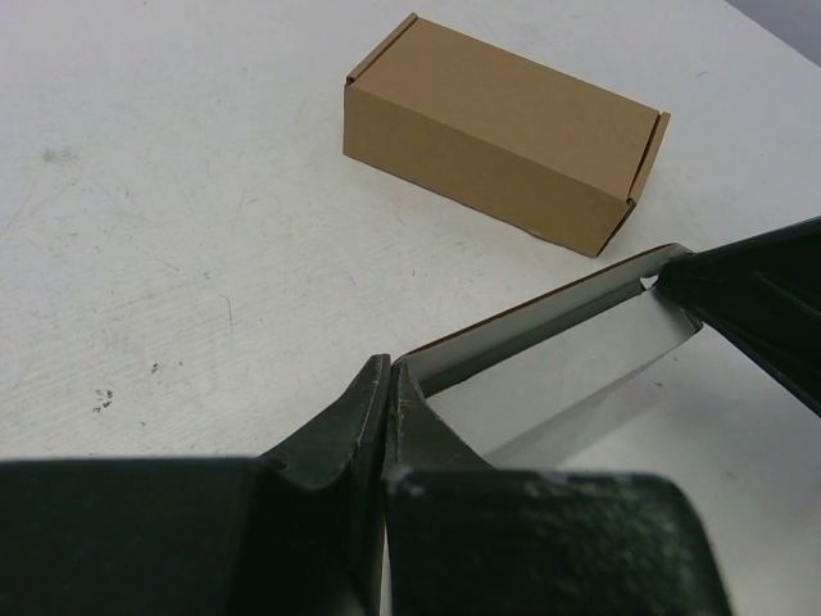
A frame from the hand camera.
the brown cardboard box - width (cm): 10.2
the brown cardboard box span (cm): 18.0
